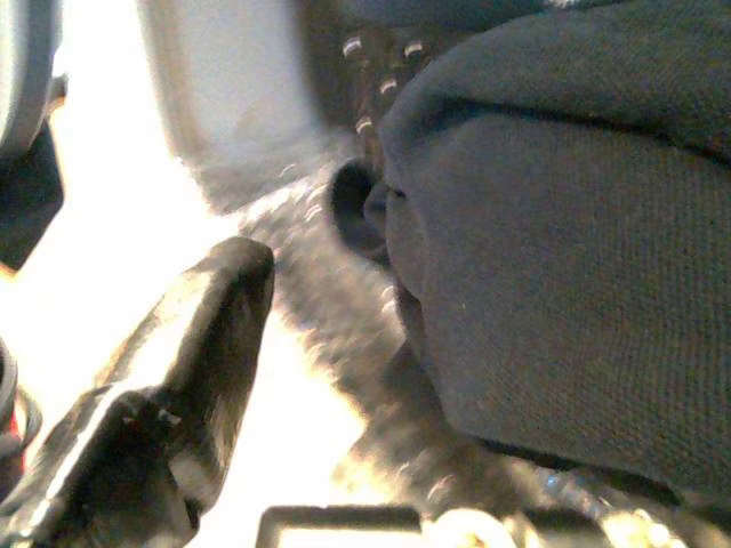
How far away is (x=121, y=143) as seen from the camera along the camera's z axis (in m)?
0.238

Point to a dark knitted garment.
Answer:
(571,263)

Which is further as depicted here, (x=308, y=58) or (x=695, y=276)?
(x=308, y=58)

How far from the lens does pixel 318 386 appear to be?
150 millimetres

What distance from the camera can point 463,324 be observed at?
0.077m

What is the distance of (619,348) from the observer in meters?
0.061

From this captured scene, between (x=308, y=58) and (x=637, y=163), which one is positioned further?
(x=308, y=58)

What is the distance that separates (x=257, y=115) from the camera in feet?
0.814

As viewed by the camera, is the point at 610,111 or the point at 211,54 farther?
the point at 211,54

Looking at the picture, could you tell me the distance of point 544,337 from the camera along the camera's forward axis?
0.066 m

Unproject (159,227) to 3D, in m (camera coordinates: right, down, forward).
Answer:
(-0.091, -0.019, 0.203)

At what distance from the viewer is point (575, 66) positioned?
0.211 feet

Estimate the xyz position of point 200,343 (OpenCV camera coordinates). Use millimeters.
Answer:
(-22, 10, 62)

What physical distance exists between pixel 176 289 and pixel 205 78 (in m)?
0.190

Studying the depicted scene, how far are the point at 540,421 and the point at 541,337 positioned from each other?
1.2 centimetres

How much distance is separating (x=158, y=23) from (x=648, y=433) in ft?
0.777

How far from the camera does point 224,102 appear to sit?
0.234 meters

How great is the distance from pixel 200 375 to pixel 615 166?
6.2 cm
